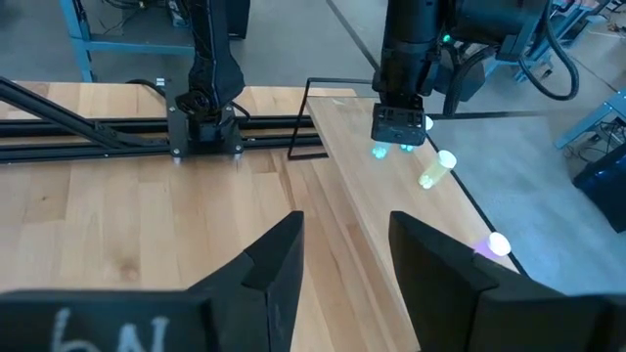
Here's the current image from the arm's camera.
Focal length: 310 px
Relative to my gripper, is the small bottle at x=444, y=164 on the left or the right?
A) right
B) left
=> A)
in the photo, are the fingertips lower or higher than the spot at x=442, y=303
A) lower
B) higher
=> B)
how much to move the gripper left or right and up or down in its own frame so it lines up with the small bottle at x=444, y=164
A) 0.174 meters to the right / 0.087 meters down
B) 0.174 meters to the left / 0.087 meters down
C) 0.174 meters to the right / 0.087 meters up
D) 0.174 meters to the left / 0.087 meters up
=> A)
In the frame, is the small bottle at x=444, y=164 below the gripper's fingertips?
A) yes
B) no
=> B)
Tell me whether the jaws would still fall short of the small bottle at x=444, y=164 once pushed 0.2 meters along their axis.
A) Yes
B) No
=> A)
